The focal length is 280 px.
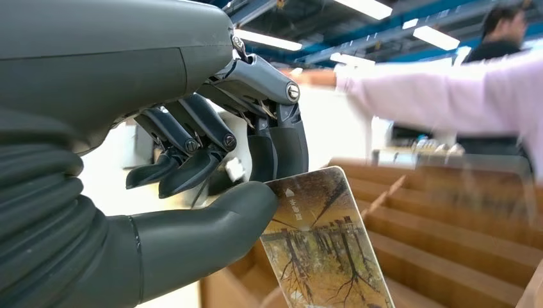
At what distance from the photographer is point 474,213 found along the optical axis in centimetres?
16.9

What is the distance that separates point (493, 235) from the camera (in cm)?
15.9

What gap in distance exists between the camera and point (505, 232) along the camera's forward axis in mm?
155

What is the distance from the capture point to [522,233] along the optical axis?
0.148 m
